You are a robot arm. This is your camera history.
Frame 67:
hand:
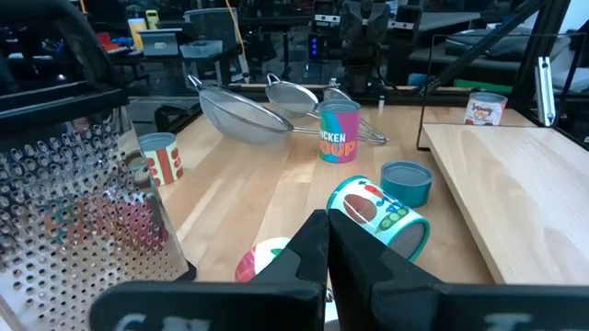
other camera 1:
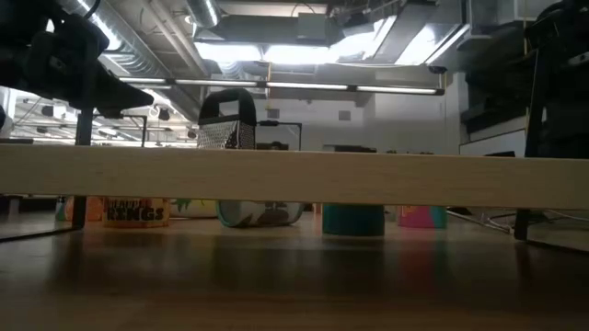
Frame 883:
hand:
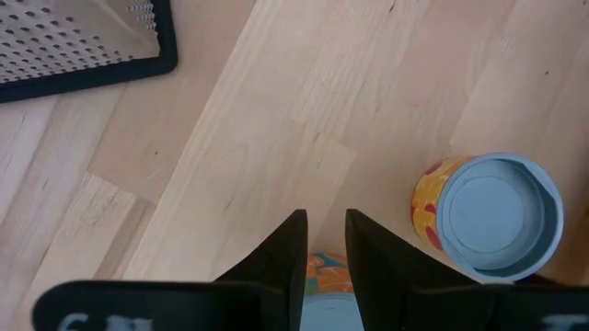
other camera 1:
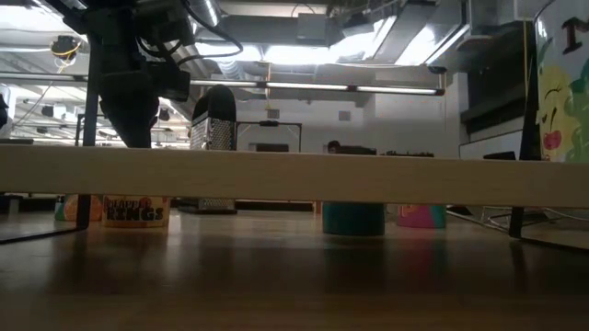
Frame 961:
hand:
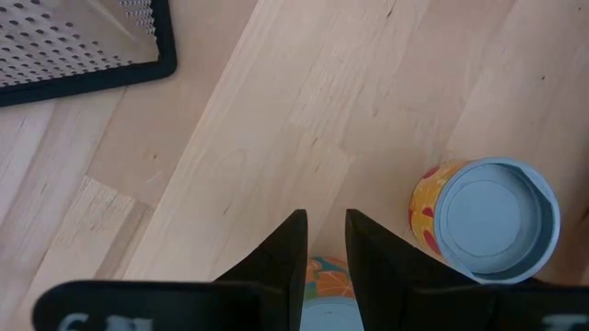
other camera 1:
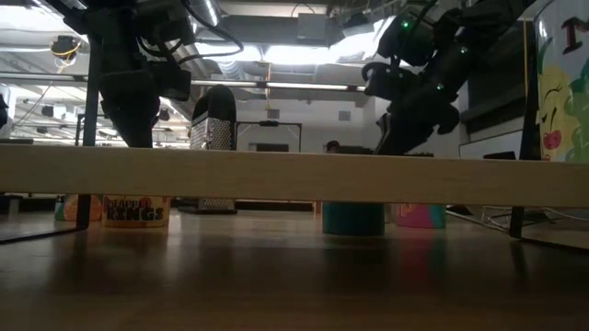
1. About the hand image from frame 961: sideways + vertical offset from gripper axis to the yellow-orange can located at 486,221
right by 9.0 centimetres; down by 2.4 centimetres
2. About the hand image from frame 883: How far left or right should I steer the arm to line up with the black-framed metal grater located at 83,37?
left by 10.6 centimetres
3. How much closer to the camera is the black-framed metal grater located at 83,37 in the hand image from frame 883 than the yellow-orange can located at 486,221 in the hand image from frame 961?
2.4 centimetres
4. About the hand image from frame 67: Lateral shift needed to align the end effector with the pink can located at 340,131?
right by 5.3 centimetres
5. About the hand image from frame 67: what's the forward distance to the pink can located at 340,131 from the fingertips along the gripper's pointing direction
34.5 centimetres
